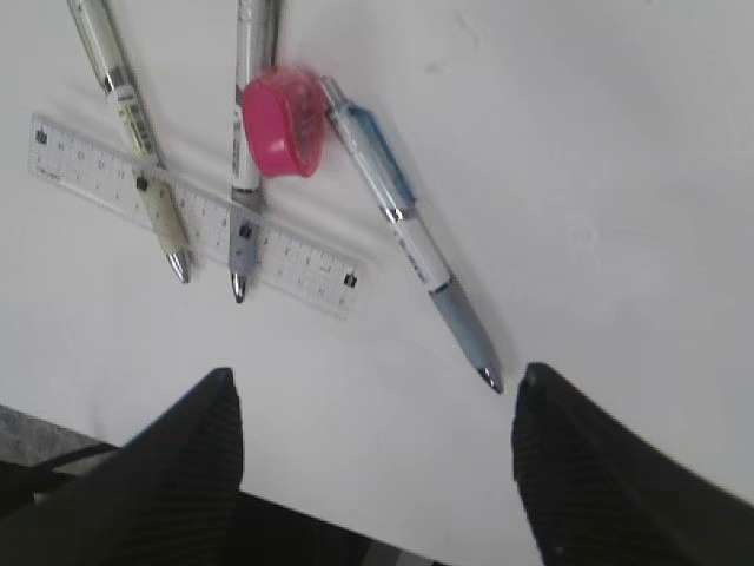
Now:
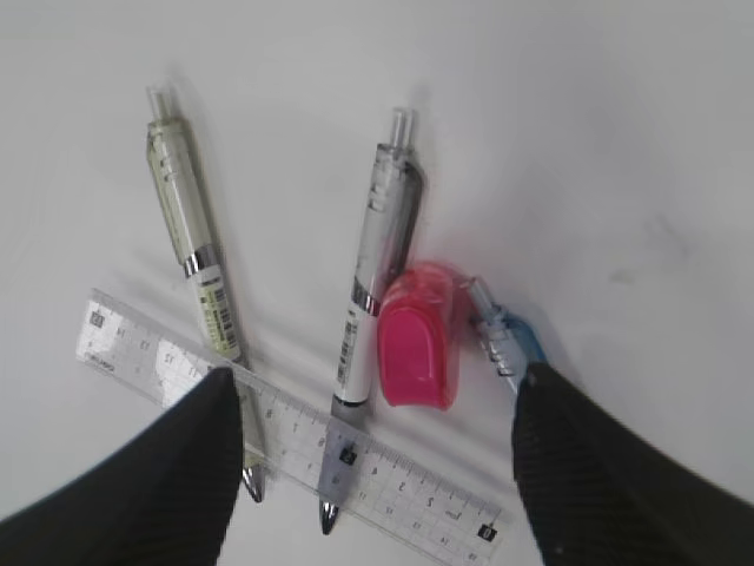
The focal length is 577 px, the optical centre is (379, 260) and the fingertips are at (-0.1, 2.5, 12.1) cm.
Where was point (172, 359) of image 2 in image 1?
[103, 165]
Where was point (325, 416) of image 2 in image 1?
[225, 202]
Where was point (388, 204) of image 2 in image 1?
[253, 15]
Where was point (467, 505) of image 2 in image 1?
[334, 260]
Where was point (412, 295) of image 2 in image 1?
[267, 79]
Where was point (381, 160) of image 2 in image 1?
out of view
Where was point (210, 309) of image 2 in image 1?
[128, 121]
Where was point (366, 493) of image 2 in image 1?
[262, 260]
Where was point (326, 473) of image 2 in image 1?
[231, 248]
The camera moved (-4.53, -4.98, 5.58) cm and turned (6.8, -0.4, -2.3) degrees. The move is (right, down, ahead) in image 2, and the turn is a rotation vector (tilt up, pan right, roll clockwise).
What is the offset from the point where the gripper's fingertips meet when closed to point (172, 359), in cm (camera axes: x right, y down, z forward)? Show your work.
In image 1: (103, 165)
Lens distortion: small
Corrected for the turn = (103, 165) rotated by (-6.8, 0.4, 2.3) degrees = (114, 224)
Shift in y = 224 − 359 = -135 px
Pixels from centre = 224 − 260 = -36 px
Depth = (focal length × move down − pixels from centre × move ahead) / shift = (577 × (-4.98) − (-36) × 5.58) / (-135) = (-2873.46 − (-200.88)) / (-135) = -2672.58 / (-135) = 19.8 cm
Right of the camera = (x − centre x) × depth / focal length = (172 − 379) × 19.8 / 577 = -7.1 cm
Down from the camera = (y − centre y) × depth / focal length = (359 − 260) × 19.8 / 577 = 3.4 cm
Offset = (right, down, depth) − fingertips = (-7.1, 3.4, 19.8) − (-0.1, 2.5, 12.1) = (-7.0, 0.9, 7.7) cm
If I closed now, would that point be between the fingertips? no
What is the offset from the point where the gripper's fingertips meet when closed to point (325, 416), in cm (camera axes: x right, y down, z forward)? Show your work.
In image 1: (225, 202)
Lens distortion: small
Corrected for the turn = (225, 202) rotated by (-6.8, 0.4, 2.3) degrees = (231, 265)
Shift in y = 265 − 416 = -151 px
Pixels from centre = 265 − 260 = 5 px
Depth = (focal length × move down − pixels from centre × move ahead) / shift = (577 × (-4.98) − 5 × 5.58) / (-151) = (-2873.46 − 27.9) / (-151) = -2901.36 / (-151) = 19.2 cm
Right of the camera = (x − centre x) × depth / focal length = (325 − 379) × 19.2 / 577 = -1.8 cm
Down from the camera = (y − centre y) × depth / focal length = (416 − 260) × 19.2 / 577 = 5.2 cm
Offset = (right, down, depth) − fingertips = (-1.8, 5.2, 19.2) − (-0.1, 2.5, 12.1) = (-1.7, 2.7, 7.1) cm
If I closed now, would that point be between the fingertips? no
